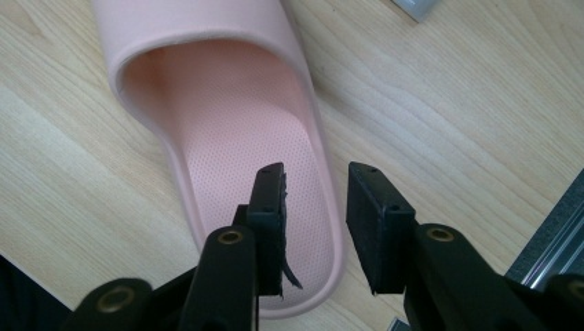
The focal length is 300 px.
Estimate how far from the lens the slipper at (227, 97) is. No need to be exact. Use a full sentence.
The slipper at (227, 97) has a depth from the camera of 0.17 metres.

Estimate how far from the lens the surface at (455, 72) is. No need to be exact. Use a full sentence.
The surface at (455, 72) has a depth from the camera of 0.20 metres.

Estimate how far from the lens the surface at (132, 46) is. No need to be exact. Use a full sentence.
The surface at (132, 46) has a depth from the camera of 0.11 metres.

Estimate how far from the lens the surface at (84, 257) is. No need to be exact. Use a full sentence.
The surface at (84, 257) has a depth from the camera of 0.19 metres.

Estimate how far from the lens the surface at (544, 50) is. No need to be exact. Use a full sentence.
The surface at (544, 50) has a depth from the camera of 0.21 metres.

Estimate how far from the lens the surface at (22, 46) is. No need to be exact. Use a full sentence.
The surface at (22, 46) has a depth from the camera of 0.19 metres.

